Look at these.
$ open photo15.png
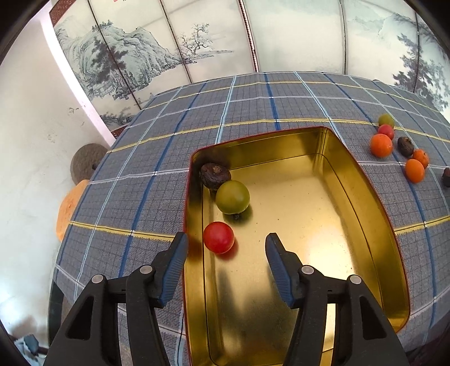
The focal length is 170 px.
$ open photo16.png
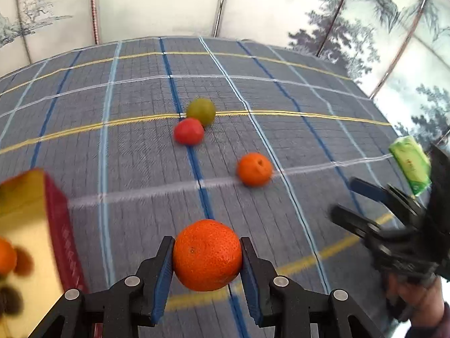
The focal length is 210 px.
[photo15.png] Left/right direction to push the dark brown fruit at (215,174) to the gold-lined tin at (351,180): right.
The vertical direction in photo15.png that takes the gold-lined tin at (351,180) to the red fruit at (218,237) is down.
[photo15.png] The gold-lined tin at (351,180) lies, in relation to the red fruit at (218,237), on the right side of it in the image.
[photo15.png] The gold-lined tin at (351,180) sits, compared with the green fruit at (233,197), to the right in the photo.
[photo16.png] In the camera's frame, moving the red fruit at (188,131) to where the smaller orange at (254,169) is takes 7 cm right, 4 cm down and 2 cm back.
